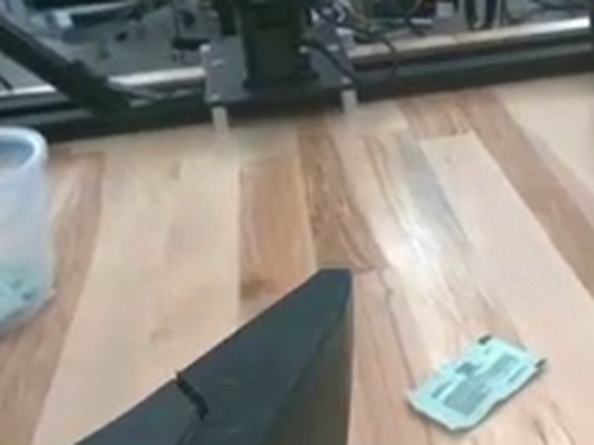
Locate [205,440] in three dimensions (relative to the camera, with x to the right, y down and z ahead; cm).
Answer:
(-0.6, 1.6, 6.7)

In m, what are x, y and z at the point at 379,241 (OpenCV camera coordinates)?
(0.050, 0.011, 0.530)

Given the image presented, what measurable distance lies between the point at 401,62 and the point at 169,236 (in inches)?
13.13

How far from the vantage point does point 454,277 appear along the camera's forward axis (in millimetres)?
479

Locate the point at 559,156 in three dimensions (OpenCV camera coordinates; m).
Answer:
(0.183, -0.046, 0.608)

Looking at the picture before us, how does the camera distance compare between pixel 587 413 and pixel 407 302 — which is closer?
pixel 587 413

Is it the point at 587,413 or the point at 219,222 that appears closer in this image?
the point at 587,413

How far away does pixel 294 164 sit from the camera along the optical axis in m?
0.66

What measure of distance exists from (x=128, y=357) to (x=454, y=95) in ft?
1.34

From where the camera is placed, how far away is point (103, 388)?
0.43 metres

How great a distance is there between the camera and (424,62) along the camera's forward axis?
31.82 inches

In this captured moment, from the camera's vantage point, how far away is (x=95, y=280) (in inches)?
20.80

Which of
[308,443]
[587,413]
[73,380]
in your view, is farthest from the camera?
[73,380]

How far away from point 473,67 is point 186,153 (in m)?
0.26

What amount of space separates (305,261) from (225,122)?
25.7 centimetres

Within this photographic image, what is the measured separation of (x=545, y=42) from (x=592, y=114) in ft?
0.51

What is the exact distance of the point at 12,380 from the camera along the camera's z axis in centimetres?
44.9

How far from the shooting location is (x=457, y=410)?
0.38 m

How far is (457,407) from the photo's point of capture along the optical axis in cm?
38.1

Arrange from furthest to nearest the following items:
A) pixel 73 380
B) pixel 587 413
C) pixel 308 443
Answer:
pixel 73 380 > pixel 587 413 > pixel 308 443

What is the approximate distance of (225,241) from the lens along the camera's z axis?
556 millimetres

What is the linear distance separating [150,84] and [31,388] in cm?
41.6

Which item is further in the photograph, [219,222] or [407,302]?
[219,222]
